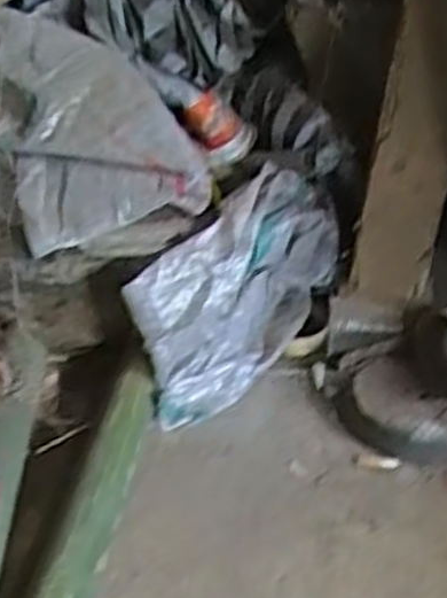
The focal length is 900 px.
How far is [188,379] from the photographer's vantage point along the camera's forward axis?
956 millimetres

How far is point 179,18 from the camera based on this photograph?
1063 millimetres

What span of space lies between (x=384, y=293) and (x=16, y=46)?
1.604 feet

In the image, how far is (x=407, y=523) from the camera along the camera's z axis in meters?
0.845

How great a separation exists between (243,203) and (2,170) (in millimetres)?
242

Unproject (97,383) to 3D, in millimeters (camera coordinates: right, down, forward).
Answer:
(-140, 96, 1038)

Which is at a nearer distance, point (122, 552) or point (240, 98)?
point (122, 552)

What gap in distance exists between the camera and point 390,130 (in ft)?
3.203

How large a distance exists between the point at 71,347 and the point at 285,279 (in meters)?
0.257

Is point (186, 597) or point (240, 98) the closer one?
point (186, 597)

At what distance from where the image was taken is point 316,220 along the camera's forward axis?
105.9 centimetres

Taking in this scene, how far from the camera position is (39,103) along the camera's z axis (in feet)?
2.958

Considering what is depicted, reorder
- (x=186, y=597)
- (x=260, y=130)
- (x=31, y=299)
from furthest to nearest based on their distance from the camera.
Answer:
1. (x=260, y=130)
2. (x=31, y=299)
3. (x=186, y=597)

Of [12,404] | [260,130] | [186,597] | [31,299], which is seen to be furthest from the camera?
[260,130]

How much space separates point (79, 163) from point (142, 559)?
0.375 m

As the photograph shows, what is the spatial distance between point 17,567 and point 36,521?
0.146 ft

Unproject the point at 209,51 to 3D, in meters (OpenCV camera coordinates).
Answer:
(-0.016, -0.287, 1.043)

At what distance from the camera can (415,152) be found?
3.212 ft

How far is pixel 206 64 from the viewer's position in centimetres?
105.5

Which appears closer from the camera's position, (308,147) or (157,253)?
(157,253)

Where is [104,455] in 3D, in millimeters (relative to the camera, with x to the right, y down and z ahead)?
(-106, 141, 827)

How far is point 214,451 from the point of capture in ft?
3.028

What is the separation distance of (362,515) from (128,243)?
1.165ft
